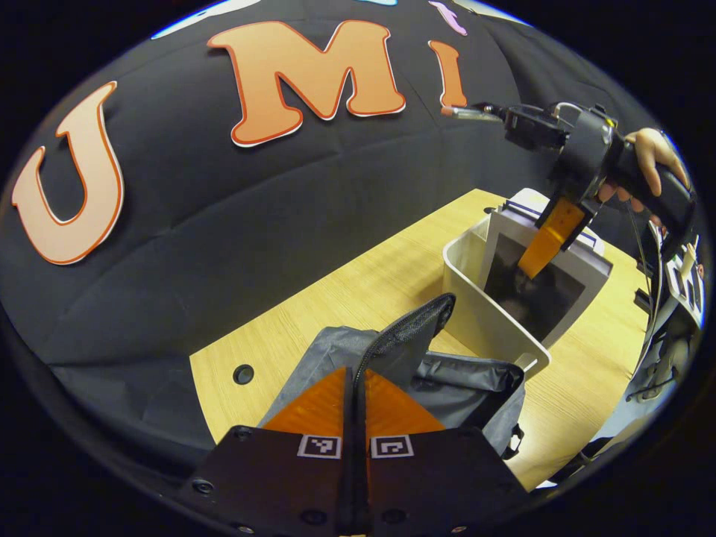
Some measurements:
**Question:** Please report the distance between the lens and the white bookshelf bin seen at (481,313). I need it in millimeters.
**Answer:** Around 311 mm.

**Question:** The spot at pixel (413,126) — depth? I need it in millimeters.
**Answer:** 463 mm or so.

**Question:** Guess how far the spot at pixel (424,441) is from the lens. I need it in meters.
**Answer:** About 0.060 m.

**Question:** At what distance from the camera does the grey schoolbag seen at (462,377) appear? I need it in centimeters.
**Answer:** Depth: 30.6 cm.

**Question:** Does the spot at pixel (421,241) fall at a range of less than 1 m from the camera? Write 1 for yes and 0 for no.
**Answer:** 1

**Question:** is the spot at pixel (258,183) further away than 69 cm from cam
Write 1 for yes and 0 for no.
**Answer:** 0

